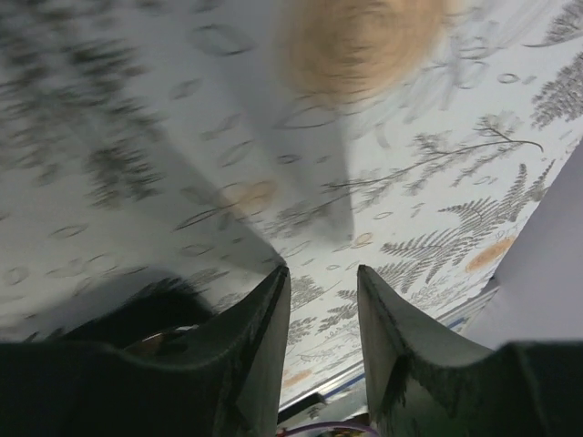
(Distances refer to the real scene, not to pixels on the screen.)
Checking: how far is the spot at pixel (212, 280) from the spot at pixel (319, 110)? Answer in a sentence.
It's about 7.0 cm.
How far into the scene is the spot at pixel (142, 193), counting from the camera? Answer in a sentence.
It's 9.0 cm away.
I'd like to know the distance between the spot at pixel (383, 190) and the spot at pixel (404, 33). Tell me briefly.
roughly 6.0 cm
